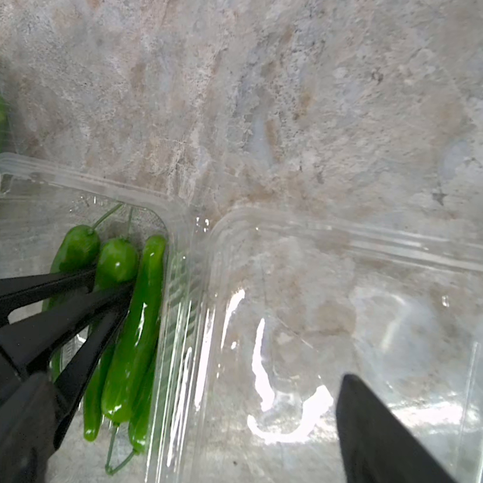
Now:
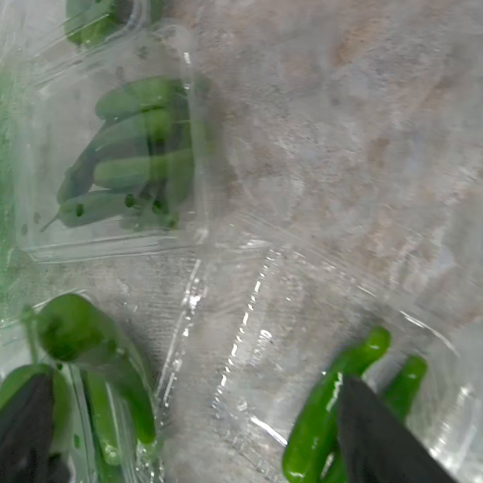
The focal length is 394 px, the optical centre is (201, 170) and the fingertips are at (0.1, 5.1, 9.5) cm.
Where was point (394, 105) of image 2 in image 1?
[142, 29]
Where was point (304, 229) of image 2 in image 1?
[97, 172]
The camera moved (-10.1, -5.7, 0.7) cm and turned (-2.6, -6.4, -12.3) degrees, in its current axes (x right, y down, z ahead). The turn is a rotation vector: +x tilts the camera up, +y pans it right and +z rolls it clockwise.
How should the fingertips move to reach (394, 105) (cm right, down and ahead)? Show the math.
Same point in image 1: (142, 29)
Lens distortion: small
Corrected for the turn = (142, 29) rotated by (2.6, 6.4, 12.3) degrees = (219, 5)
Parallax in x = 219 - 394 = -175 px
Pixels from centre = 219 - 201 = 18 px
Depth = (focal length × move right - pixels from centre × move ahead) / parallax = (394 × (-10.1) - 18 × 0.7) / (-175) = (-3979.4 - 12.6) / (-175) = -3992 / (-175) = 22.8 cm
Right of the camera ≈ 11.2 cm
Down from the camera ≈ -3.6 cm
Offset = (right, down, depth) - fingertips = (11.2, -3.6, 22.8) - (0.1, 5.1, 9.5) = (11.1, -8.7, 13.3) cm
Is that point where the fingertips would close? no
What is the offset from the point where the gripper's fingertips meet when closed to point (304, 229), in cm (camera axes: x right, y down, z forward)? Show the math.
Same point in image 1: (97, 172)
Lens distortion: small
Corrected for the turn = (97, 172) rotated by (2.6, 6.4, 12.3) degrees = (146, 137)
Parallax in x = 146 - 304 = -158 px
Pixels from centre = 146 - 201 = -55 px
Depth = (focal length × move right - pixels from centre × move ahead) / parallax = (394 × (-10.1) - (-55) × 0.7) / (-158) = (-3979.4 - (-38.5)) / (-158) = -3940.9 / (-158) = 24.9 cm
Right of the camera ≈ 6.5 cm
Down from the camera ≈ 3.5 cm
Offset = (right, down, depth) - fingertips = (6.5, 3.5, 24.9) - (0.1, 5.1, 9.5) = (6.4, -1.6, 15.4) cm
Is that point where the fingertips would close? no
